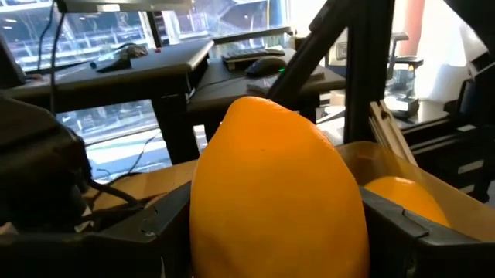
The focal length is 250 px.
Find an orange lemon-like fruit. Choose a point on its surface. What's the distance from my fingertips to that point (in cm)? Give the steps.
Where the fingertips would meet: pixel (272, 185), depth ≈ 11.0 cm
Orange lemon-like fruit: pixel (277, 223), depth ≈ 6.5 cm
Forward = object depth − fingertip depth = 6.5 − 11.0 = -4.5 cm
Right of the fingertips ≈ -0.3 cm
Down from the fingertips ≈ 0.2 cm
Straight-line distance = √(forward² + right² + down²) = √((-4.5)² + (-0.3)² + 0.2²) = 4.5 cm
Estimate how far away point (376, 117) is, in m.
0.28
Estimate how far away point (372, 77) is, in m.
0.27
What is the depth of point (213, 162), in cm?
7.6
